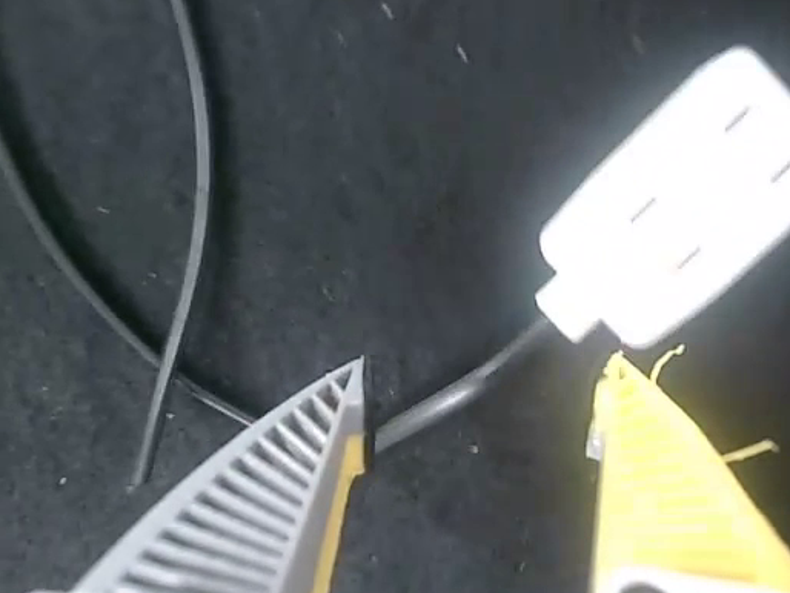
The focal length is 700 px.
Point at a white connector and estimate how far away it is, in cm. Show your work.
Pixel: (729, 166)
Endpoints: (618, 147), (736, 279)
Size in pixels = √((736 - 618)² + (279 - 147)²) = 177 px
Actual size ≈ 3.2 cm
Depth = focal length · actual size / size in pixels = 700 · 3.2 / 177 = 12.7 cm
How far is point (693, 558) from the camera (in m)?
0.083
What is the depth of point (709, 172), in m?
0.125
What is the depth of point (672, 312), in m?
0.129
